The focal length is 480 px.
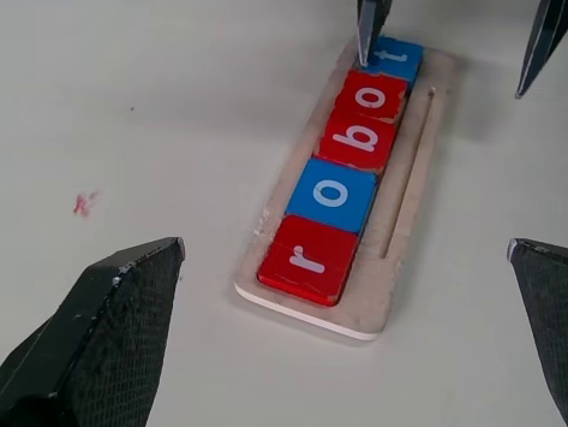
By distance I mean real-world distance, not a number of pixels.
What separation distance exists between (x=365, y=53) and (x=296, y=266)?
0.385 feet

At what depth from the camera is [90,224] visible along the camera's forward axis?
0.19m

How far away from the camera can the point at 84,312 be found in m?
0.07

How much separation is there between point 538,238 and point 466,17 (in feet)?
0.50

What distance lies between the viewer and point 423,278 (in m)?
0.18

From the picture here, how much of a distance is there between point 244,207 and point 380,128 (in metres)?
0.07

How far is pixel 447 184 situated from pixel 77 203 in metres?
0.16

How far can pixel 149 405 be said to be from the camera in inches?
3.24

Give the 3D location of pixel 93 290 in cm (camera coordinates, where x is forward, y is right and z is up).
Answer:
(7.2, -2.8, -1.2)

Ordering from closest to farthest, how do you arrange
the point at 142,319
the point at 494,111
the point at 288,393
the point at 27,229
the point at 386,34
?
1. the point at 142,319
2. the point at 288,393
3. the point at 27,229
4. the point at 494,111
5. the point at 386,34

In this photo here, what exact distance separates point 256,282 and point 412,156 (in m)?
0.09

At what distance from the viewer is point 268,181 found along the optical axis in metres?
0.21

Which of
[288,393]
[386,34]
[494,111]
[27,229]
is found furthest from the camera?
[386,34]

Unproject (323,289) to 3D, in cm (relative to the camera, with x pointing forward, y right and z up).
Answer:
(17.0, 1.4, -2.7)

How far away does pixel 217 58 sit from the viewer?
250 mm

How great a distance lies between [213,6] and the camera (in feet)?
0.90

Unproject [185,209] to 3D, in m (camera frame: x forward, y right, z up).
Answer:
(0.197, -0.040, 0.001)

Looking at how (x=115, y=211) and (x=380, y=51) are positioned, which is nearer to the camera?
(x=115, y=211)

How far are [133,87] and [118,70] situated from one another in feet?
0.05

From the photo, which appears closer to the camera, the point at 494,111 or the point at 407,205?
the point at 407,205

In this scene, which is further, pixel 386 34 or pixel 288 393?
pixel 386 34

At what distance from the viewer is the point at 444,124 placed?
0.759 feet

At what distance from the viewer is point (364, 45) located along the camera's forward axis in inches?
9.02
